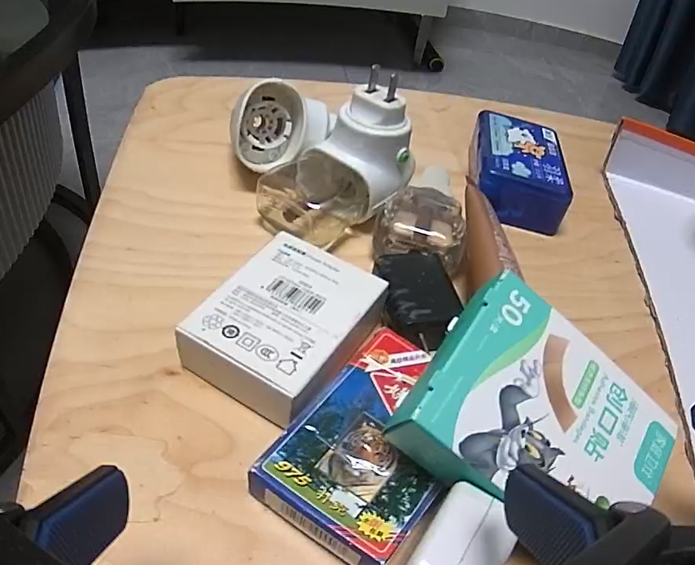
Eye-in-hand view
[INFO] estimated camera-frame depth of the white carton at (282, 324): 230 mm
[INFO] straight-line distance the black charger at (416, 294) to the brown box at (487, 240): 45 mm
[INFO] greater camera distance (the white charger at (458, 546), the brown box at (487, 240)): the brown box
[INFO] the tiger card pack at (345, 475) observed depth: 194 mm
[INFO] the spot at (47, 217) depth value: 807 mm
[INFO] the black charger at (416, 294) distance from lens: 260 mm
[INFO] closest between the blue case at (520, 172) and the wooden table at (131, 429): the wooden table
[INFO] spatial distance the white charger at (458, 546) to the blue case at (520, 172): 231 mm
